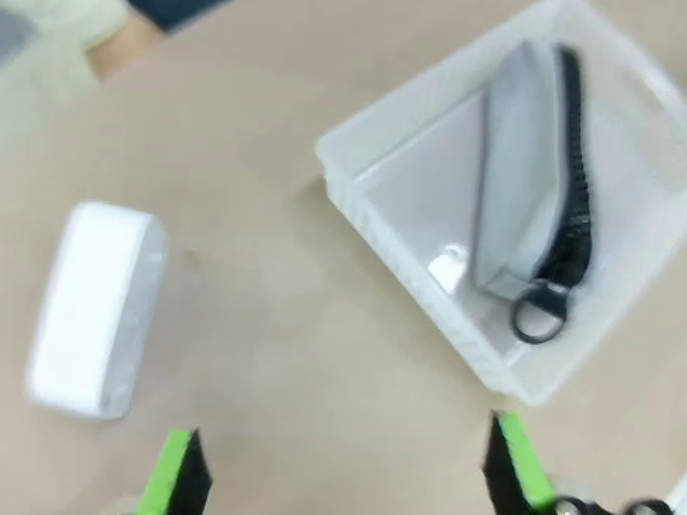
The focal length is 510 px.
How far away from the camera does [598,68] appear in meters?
0.426

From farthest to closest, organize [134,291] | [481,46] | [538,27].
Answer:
[538,27] → [481,46] → [134,291]

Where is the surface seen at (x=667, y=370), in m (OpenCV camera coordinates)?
(0.289, 0.094, 0.385)

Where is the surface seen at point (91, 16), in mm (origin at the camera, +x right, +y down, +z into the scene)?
(-225, -226, 396)

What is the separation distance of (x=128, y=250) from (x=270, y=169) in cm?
13.9

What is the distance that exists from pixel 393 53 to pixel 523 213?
0.194 m

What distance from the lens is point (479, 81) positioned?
1.357 feet

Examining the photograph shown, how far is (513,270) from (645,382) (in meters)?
0.175

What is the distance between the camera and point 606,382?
1.234 ft

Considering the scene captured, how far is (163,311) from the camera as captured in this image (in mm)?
355

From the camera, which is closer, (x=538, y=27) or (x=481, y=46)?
(x=481, y=46)

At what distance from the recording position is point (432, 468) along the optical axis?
0.345m

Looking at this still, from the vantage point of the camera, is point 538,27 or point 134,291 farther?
point 538,27

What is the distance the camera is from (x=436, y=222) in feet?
1.292

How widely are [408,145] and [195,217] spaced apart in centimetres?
17.8

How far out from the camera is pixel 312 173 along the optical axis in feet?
1.299

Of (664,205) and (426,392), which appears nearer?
(426,392)

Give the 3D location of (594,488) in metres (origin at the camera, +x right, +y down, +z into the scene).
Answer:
(0.206, 0.182, 0.351)

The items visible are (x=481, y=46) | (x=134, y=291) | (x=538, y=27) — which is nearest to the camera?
(x=134, y=291)

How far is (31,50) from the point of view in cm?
147.4

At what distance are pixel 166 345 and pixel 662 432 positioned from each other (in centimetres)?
41.6

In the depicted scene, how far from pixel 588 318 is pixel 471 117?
0.194 meters

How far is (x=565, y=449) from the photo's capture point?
0.358 m
